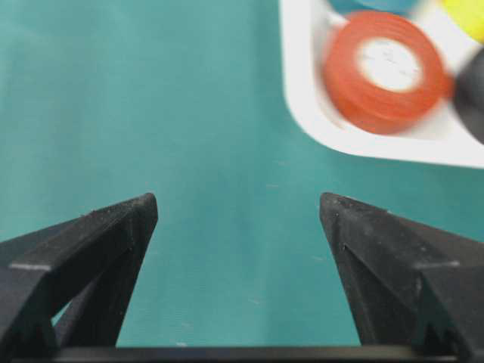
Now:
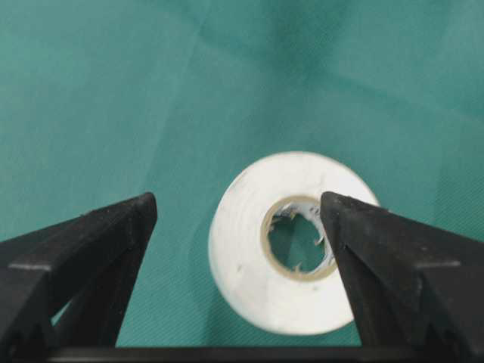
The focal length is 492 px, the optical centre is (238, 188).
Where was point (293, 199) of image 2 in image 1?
out of view
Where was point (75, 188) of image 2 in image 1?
out of view
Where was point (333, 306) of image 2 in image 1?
out of view
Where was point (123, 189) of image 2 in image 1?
out of view
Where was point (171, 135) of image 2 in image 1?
out of view
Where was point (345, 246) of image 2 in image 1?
on the gripper
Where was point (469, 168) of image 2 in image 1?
out of view
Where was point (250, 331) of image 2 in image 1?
out of view
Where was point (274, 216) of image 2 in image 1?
out of view
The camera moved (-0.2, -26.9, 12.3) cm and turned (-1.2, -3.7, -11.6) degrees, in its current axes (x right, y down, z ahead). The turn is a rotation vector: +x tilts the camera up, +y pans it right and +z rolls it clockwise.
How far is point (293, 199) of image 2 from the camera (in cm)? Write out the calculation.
Same point in image 1: out of view, so can't triangulate
Depth by eye ≈ 20.8 cm
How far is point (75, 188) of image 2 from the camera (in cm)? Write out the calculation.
Same point in image 1: out of view, so can't triangulate
Depth by eye ≈ 21.3 cm
